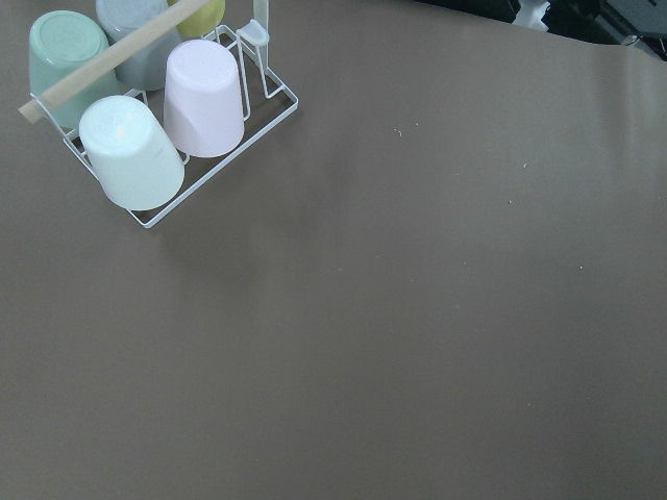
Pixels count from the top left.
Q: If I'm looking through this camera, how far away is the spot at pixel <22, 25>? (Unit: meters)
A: 0.553 m.
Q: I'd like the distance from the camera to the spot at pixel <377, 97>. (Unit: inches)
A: I'd estimate 23.8 in.
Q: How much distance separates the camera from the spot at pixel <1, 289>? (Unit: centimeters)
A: 49.1 cm or so.
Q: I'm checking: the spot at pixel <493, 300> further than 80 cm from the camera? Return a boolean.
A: False
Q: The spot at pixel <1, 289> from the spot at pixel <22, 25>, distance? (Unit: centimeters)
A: Straight line: 30.6 cm.
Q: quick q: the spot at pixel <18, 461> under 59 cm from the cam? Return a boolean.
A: True
